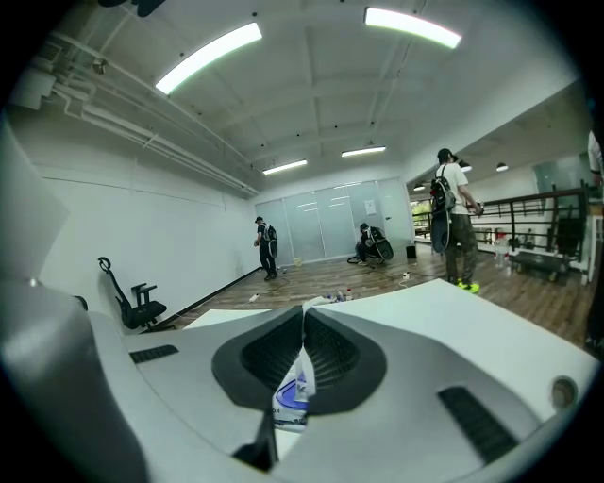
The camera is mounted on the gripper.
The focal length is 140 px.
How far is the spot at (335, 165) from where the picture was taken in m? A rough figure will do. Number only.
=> 4.3
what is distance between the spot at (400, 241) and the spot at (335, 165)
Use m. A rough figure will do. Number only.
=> 3.3
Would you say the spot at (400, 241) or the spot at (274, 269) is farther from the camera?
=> spot at (400, 241)
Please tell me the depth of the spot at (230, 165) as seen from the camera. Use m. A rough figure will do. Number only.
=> 3.7
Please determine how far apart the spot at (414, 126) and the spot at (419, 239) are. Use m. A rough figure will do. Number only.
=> 3.4
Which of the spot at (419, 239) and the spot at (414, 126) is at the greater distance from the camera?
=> spot at (419, 239)
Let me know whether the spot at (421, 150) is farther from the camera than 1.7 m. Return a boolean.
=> true
